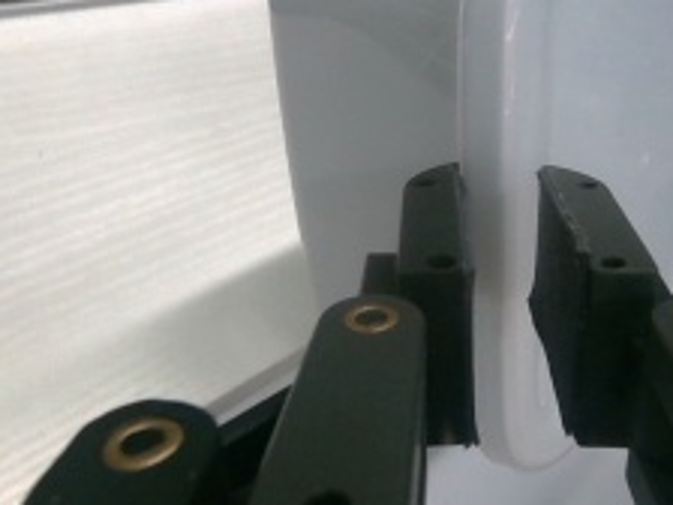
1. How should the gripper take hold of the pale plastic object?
Gently, by its rim
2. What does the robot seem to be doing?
Grasping the edge of a plastic container
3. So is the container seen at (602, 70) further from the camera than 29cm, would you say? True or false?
False.
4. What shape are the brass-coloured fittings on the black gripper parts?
They are round rings with a hole in the middle.
